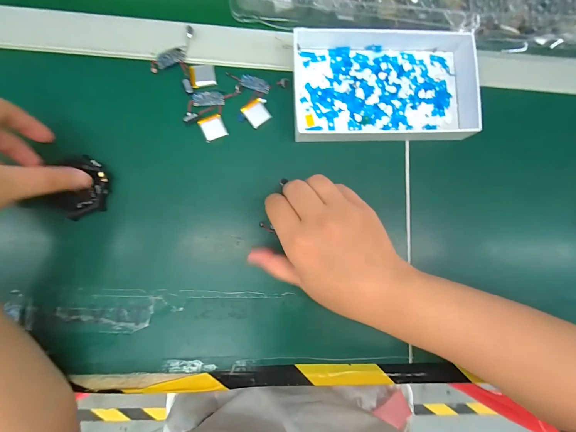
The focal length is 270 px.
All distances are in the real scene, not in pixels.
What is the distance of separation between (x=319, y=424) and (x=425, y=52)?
1.224 ft

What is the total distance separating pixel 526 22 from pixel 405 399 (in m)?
0.478

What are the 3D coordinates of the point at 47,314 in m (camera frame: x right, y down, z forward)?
(-0.207, 0.084, 0.228)

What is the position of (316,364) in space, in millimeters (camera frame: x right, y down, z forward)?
(26, 136, 242)

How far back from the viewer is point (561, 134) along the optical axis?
1.042ft

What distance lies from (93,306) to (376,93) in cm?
33.2

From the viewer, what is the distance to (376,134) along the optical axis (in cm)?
26.7

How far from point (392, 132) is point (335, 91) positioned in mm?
71

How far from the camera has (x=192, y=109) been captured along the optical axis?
10.04 inches

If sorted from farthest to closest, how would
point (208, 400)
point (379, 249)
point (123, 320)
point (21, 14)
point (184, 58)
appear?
point (21, 14)
point (208, 400)
point (184, 58)
point (123, 320)
point (379, 249)

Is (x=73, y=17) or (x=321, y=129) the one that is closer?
(x=321, y=129)

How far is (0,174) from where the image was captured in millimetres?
171

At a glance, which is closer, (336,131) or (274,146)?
(336,131)

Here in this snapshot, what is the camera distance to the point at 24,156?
0.749ft

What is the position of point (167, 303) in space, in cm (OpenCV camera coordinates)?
(-10.7, 7.8, 23.7)

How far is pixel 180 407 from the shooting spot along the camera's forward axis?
1.093 feet

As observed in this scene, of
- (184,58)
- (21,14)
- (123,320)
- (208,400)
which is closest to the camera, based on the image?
(123,320)

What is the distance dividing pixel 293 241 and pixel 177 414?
0.310 metres

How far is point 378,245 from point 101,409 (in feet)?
3.721

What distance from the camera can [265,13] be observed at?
268 millimetres

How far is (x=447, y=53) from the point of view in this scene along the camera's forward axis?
27.7 centimetres

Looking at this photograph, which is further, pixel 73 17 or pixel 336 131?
pixel 73 17

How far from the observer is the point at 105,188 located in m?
0.236
